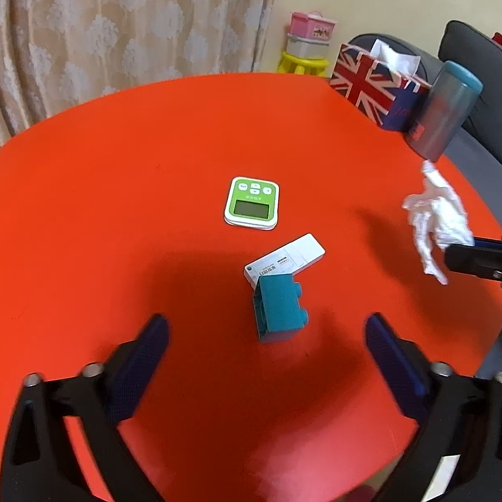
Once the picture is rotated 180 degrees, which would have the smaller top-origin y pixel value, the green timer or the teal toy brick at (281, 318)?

The teal toy brick.

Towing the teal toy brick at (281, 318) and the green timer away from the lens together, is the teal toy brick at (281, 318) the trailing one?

Yes.

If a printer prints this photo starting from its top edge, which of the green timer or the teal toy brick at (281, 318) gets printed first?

The green timer.

